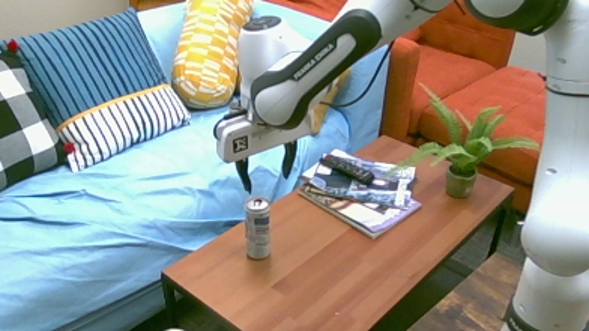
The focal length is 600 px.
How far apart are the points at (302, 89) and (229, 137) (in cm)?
23.3
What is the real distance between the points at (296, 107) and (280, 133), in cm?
22.9
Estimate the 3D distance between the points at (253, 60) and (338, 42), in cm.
21.2
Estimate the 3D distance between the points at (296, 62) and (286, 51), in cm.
12.2
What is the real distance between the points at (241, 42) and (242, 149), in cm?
20.4
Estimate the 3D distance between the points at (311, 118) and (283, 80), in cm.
26.4
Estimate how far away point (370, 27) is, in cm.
81.0
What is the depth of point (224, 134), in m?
1.079
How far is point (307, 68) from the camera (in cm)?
87.2
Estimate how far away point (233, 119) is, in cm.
108.5
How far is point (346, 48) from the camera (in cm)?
83.5
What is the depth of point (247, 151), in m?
1.125
